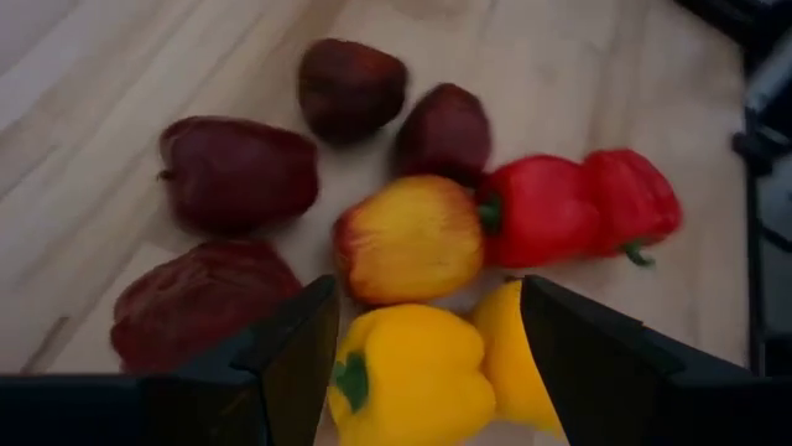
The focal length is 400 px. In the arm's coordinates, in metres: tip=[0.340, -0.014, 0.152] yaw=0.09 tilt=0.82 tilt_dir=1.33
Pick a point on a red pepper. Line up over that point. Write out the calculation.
Red pepper: pixel (537, 209)
Where the gripper would land: (350, 345)
Gap right in the picture: about 0.104 m
Gap up in the picture: about 0.080 m
Picture right, in the arm's axes = (cos(yaw), sin(yaw)) = (cos(0.09), sin(0.09)) = (0.996, 0.090)
Picture up, in the arm's axes = (-sin(yaw), cos(yaw)) = (-0.090, 0.996)
Move = gap right * picture right + gap up * picture up = 0.104 * (0.996, 0.090) + 0.080 * (-0.090, 0.996) = (0.096, 0.089) m
New position = tip + move = (0.340, -0.014) + (0.096, 0.089) = (0.436, 0.075) m
Length of the move = sqrt(0.096^2 + 0.089^2) = 0.131 m
Lined up to begin with (within 0.02 m)? 0.131 >= 0.02, so no
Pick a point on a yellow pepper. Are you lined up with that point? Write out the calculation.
Yellow pepper: pixel (411, 397)
Where the gripper would land: (350, 345)
Gap right in the picture: about 0.025 m
Gap up in the picture: about -0.024 m
Picture right, in the arm's axes = (cos(yaw), sin(yaw)) = (cos(0.09), sin(0.09)) = (0.996, 0.090)
Picture up, in the arm's axes = (-sin(yaw), cos(yaw)) = (-0.090, 0.996)
Move = gap right * picture right + gap up * picture up = 0.025 * (0.996, 0.090) + (-0.024) * (-0.090, 0.996) = (0.027, -0.022) m
New position = tip + move = (0.340, -0.014) + (0.027, -0.022) = (0.367, -0.036) m
Length of the move = sqrt(0.027^2 + (-0.022)^2) = 0.035 m
Lined up (within 0.02 m)? 0.035 >= 0.02, so no
